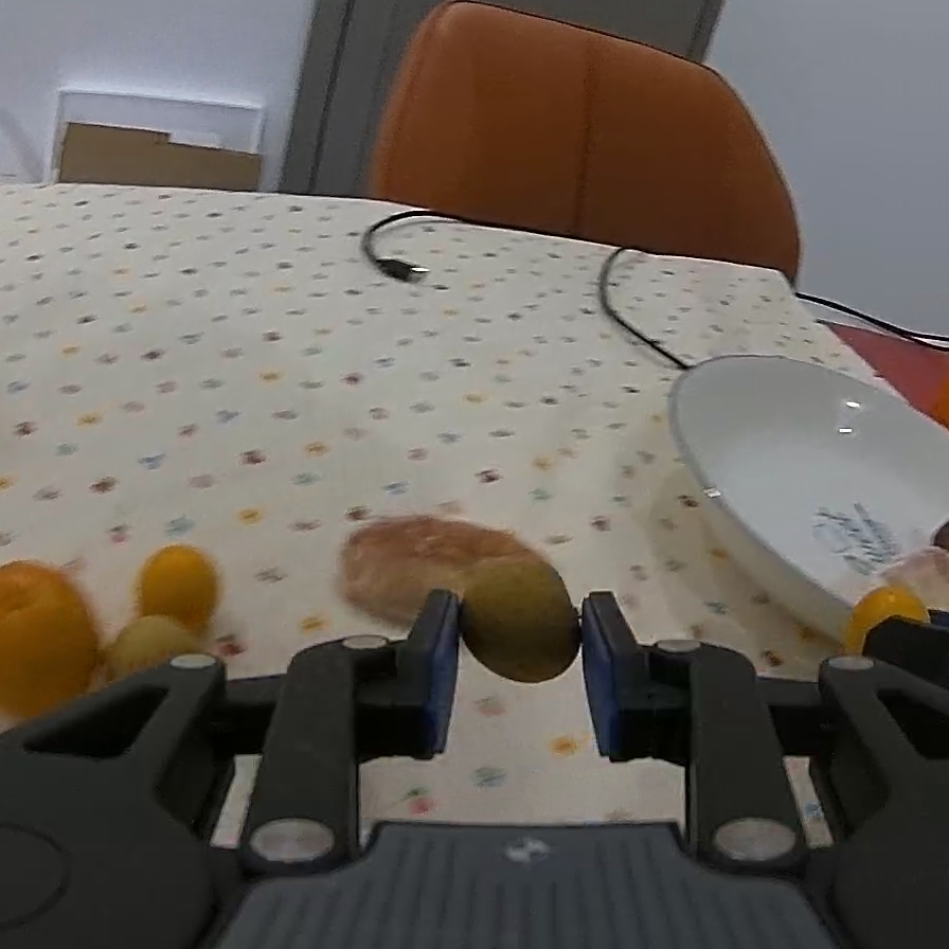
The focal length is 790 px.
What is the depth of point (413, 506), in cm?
27.6
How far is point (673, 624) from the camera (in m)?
0.26
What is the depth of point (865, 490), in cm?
36.6
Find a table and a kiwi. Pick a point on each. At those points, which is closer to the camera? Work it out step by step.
Table: at (278, 342), depth ≈ 34.2 cm
Kiwi: at (517, 618), depth ≈ 14.2 cm
Compare the depths: 14.2 < 34.2
Answer: kiwi
